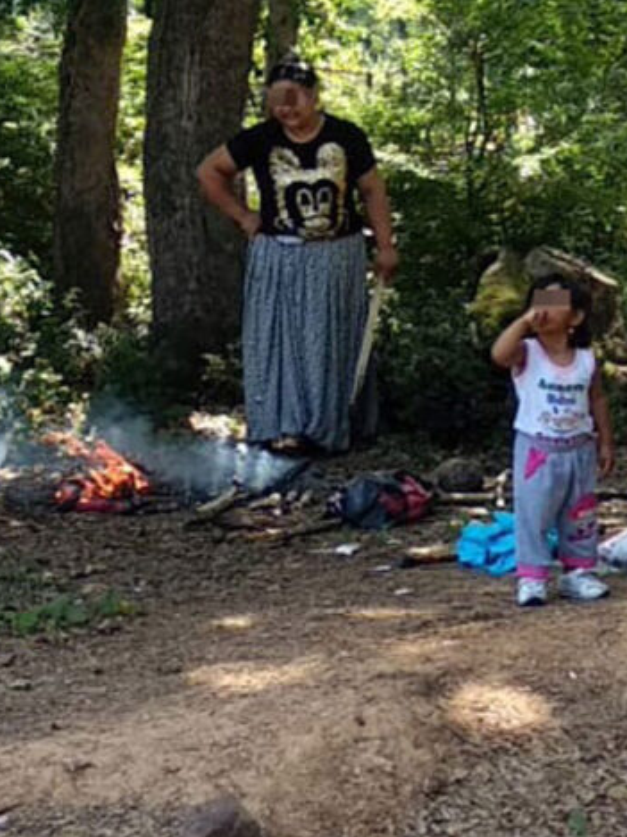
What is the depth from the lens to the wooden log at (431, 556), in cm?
719.5
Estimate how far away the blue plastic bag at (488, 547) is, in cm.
702.0
